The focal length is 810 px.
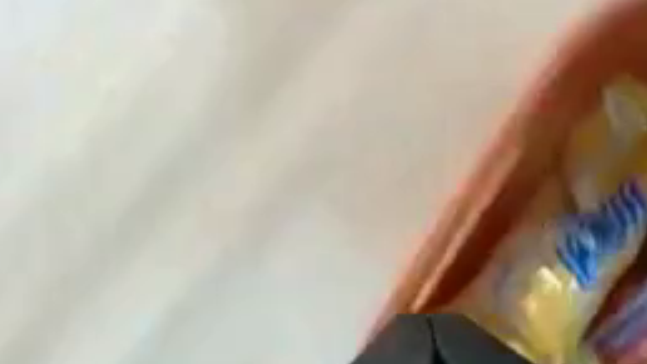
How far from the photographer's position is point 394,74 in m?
0.16

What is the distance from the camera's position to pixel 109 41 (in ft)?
0.58

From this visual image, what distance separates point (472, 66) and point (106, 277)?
0.302 ft

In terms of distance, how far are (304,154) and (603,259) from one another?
0.06 m

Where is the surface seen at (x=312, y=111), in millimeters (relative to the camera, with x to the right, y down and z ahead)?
(-2, -14, 168)

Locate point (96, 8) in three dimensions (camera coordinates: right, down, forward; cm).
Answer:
(-4.8, -3.6, 17.5)

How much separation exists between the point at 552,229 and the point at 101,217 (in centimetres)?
9.7

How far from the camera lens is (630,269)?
0.478ft

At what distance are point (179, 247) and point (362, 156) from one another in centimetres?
4.5

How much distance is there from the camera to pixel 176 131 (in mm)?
175

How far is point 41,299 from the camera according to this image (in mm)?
187

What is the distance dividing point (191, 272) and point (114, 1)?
0.196 ft

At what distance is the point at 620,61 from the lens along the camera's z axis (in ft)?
0.50

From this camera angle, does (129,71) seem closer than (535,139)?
No

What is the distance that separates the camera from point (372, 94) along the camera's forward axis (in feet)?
0.54

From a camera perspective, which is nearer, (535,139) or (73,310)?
(535,139)

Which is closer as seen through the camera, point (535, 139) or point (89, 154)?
point (535, 139)

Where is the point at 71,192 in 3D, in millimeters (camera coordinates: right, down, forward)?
(-55, 2, 182)

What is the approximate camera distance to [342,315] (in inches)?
6.78

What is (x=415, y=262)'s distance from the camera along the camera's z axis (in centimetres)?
16.7

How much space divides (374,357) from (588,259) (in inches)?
2.71
